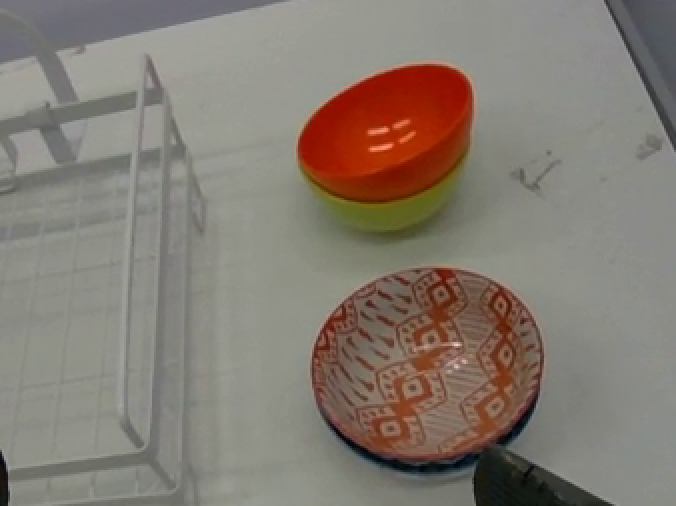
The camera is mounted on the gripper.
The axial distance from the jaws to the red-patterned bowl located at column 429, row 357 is 8 inches.
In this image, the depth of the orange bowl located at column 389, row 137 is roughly 21 inches.
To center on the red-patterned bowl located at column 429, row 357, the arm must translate right.
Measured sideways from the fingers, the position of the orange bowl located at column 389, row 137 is 4 inches right.
